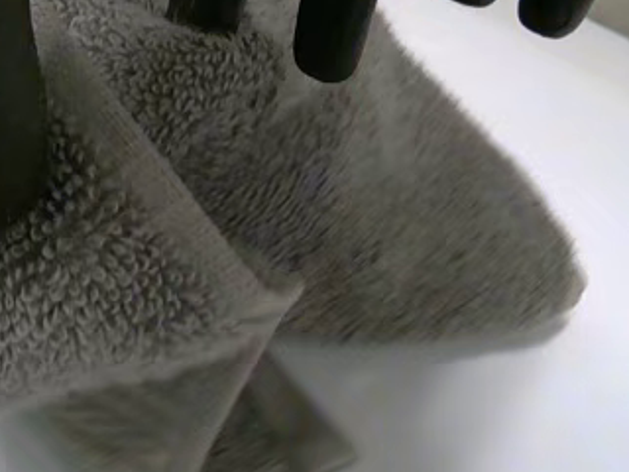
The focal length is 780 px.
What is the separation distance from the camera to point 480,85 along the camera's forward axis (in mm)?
485

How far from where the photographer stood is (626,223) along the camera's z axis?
39.9 cm

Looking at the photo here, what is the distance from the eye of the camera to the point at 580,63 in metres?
0.572

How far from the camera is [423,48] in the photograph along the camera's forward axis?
510 millimetres

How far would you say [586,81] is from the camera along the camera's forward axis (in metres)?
0.545

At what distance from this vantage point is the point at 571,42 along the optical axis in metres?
0.610
